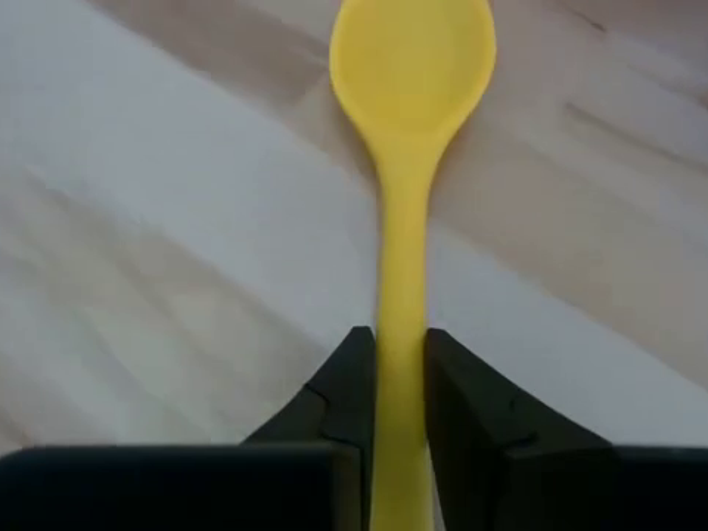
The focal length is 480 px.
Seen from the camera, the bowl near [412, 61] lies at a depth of 0.129 metres.
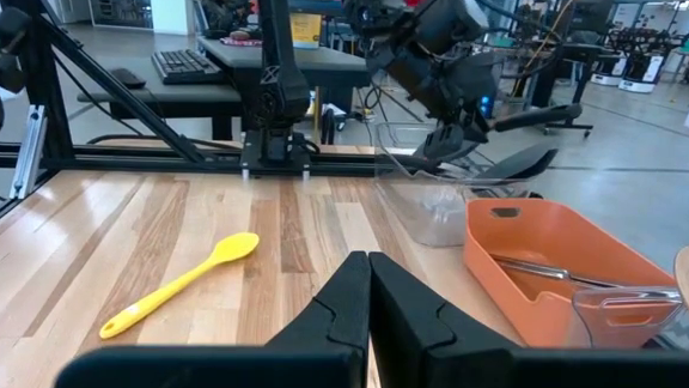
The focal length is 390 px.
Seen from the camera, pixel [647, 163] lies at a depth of 3.928 metres.
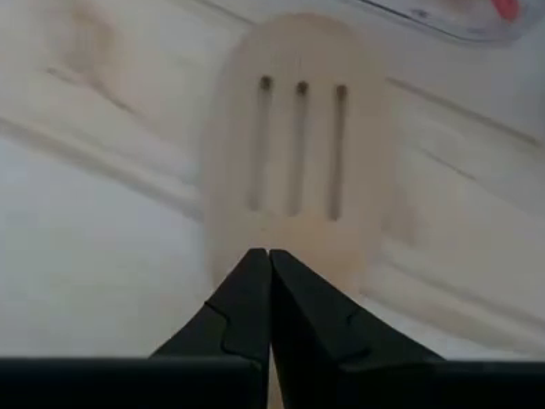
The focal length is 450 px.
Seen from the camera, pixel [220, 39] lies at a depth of 0.153 metres.
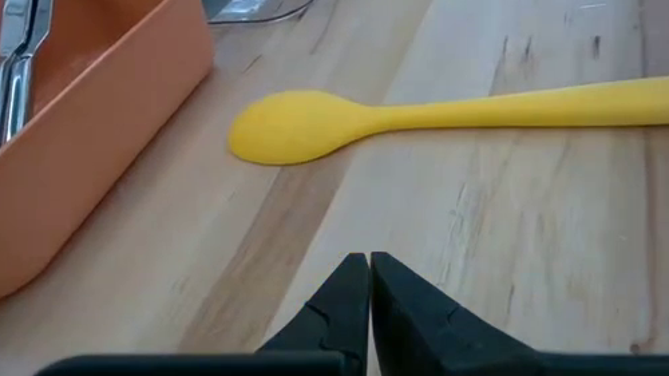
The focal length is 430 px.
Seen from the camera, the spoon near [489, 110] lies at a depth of 0.164 metres.
